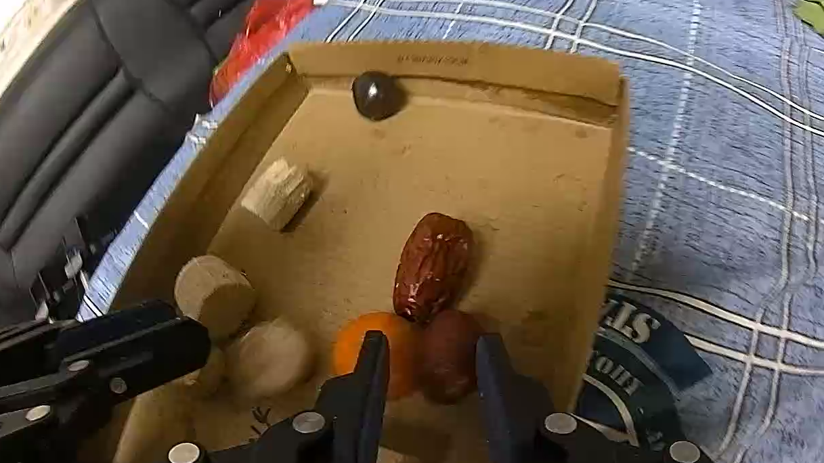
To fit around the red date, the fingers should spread 2.6 centimeters.
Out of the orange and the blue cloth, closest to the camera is the orange.
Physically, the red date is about 4.2 centimeters in length.
